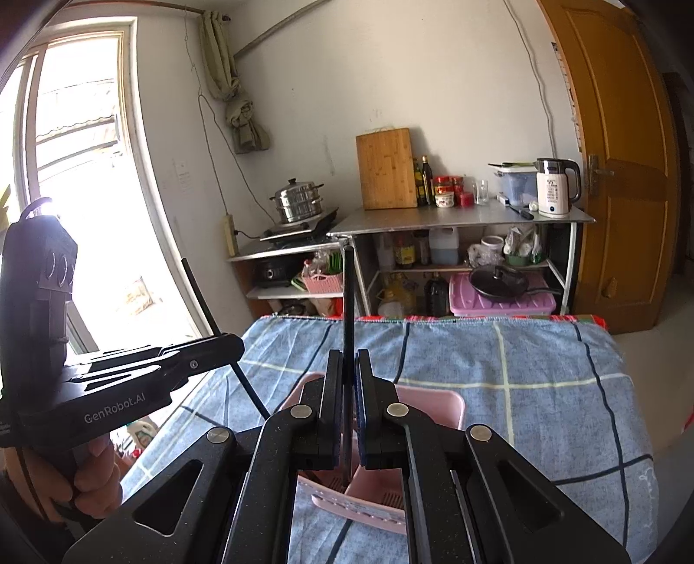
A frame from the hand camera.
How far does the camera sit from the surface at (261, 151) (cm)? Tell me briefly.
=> Approximately 150.6 cm.
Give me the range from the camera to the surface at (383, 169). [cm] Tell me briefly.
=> Close to 131.3 cm.
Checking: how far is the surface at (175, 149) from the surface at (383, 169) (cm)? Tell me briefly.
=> approx 111.2 cm
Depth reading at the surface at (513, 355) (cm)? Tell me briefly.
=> Roughly 35.4 cm from the viewpoint.
